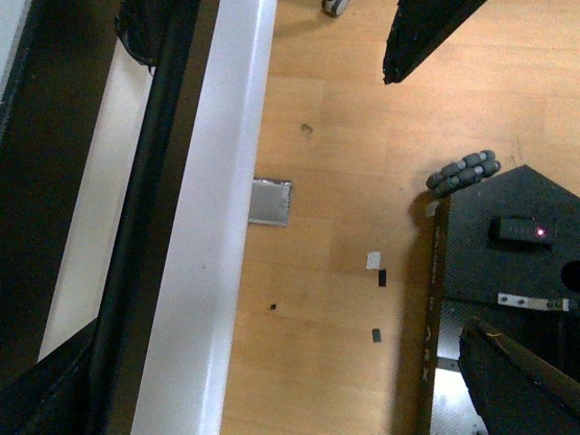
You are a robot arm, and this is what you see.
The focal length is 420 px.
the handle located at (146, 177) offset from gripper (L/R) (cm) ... 2.9 to the left
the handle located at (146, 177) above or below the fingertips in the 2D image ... above
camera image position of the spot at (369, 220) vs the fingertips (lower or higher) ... higher
